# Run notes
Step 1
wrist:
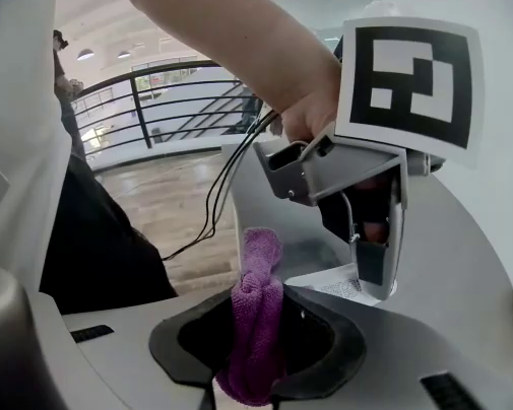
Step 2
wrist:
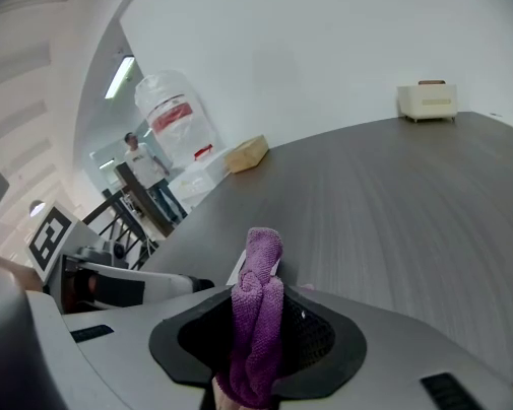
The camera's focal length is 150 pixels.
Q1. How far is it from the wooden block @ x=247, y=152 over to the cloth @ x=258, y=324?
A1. 0.545 m

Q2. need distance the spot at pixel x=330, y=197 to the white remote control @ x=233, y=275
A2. 0.193 m

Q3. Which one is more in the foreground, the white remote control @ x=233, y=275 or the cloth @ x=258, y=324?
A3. the cloth

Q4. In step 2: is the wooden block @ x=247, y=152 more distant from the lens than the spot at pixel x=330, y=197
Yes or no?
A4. yes

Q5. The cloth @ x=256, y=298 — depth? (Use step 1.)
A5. 0.063 m

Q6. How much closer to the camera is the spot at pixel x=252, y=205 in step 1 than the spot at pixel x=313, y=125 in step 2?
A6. 0.395 m

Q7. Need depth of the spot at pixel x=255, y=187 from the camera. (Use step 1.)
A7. 0.247 m

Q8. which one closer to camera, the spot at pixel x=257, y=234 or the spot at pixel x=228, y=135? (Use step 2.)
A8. the spot at pixel x=257, y=234

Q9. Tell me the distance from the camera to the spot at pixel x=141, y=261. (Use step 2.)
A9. 1.831 m

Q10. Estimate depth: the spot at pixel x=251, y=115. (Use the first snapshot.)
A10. 2.091 m

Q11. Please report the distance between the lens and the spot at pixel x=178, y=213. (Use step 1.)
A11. 1.117 m

